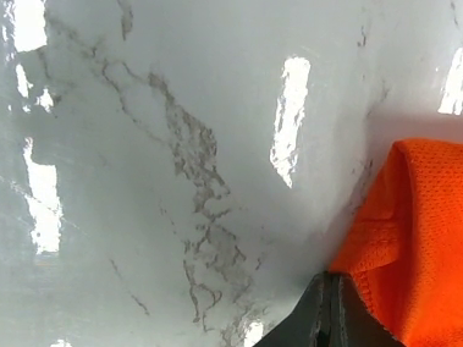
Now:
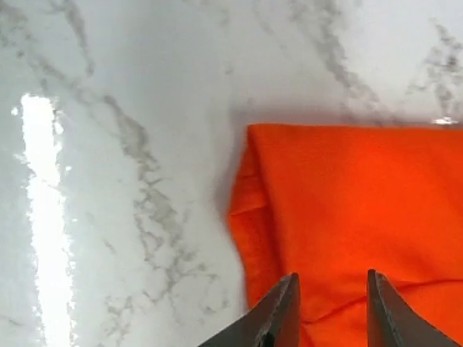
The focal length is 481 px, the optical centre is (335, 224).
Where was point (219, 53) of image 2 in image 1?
[351, 9]
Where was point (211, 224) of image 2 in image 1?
[295, 271]
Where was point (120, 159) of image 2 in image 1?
[167, 180]
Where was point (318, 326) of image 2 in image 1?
out of view
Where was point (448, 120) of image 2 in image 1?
out of view
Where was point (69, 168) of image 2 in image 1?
[81, 193]
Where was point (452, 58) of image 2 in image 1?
out of view
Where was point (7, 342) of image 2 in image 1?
out of view
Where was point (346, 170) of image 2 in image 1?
out of view
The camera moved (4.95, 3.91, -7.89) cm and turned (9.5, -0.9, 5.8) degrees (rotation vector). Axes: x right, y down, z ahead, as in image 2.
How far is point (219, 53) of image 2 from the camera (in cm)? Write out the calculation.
Same point in image 1: (351, 9)
Lens distortion: small
With the camera's turn undone = (351, 9) rotated by (-9.5, 0.9, -5.8) degrees = (341, 98)
Parallax in x = 341 - 219 = 122 px
Pixels from centre = 341 - 335 = 6 px
Depth = (focal length * move right - pixels from centre * move ahead) / parallax = (481 * 4.95 - 6 * (-7.89)) / 122 = (2380.95 - (-47.34)) / 122 = 2428.29 / 122 = 19.9 cm
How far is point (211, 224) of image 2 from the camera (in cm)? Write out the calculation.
Same point in image 1: (295, 271)
Lens distortion: small
With the camera's turn undone = (295, 271) rotated by (-9.5, 0.9, -5.8) degrees = (311, 357)
Parallax in y = 357 - 224 = 133 px
Pixels from centre = 357 - 224 = 133 px
Depth = (focal length * move down - pixels from centre * move ahead) / parallax = (481 * 3.91 - 133 * (-7.89)) / 133 = (1880.71 - (-1049.37)) / 133 = 2930.08 / 133 = 22.0 cm
